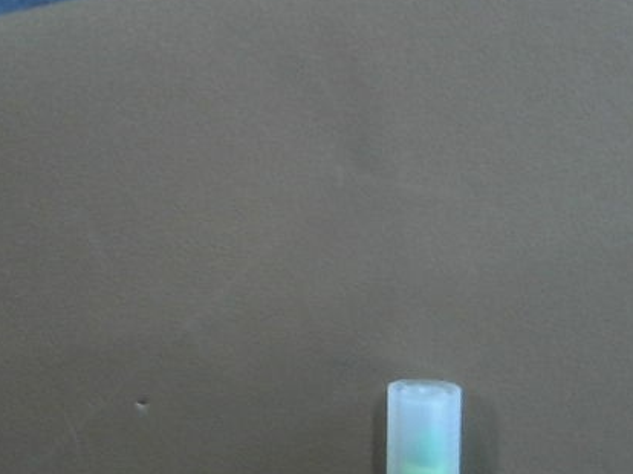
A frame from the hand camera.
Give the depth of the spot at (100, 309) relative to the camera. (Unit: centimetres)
Close to 16.4 centimeters.

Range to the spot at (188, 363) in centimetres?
Depth: 16.2 centimeters.

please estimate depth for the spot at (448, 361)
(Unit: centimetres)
Its depth is about 15.7 centimeters.

